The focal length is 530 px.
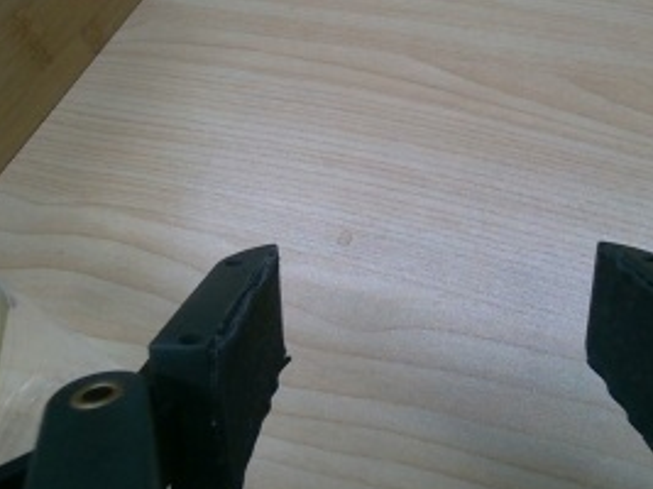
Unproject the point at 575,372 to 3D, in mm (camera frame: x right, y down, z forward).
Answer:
(67, 35, 136)

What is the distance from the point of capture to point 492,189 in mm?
170

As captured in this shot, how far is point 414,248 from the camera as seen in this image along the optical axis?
0.166 meters

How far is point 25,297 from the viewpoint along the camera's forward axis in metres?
0.189

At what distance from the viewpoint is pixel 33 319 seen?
18.4 cm

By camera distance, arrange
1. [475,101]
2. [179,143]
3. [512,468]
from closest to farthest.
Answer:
[512,468] < [475,101] < [179,143]

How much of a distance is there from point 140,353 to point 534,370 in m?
0.116

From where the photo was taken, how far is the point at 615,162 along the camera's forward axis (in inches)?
6.50

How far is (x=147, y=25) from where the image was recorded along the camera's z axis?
25.2cm

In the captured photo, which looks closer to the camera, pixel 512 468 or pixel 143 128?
pixel 512 468

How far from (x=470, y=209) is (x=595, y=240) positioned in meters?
0.039

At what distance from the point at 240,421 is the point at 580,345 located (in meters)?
0.103

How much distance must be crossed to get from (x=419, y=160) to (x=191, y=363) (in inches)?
5.17

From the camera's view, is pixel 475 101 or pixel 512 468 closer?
pixel 512 468

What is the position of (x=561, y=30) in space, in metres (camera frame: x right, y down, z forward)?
(0.092, -0.084, 0.199)

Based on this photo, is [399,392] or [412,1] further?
[412,1]

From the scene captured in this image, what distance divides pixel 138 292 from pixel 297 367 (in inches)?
2.40

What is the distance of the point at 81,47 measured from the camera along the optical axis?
0.241 m

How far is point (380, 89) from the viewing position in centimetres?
20.3

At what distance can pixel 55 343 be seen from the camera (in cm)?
17.7

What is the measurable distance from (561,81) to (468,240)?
7.6cm

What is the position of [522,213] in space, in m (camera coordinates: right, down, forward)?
(0.062, -0.010, 0.163)

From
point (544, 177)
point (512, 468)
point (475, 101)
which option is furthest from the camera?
point (475, 101)
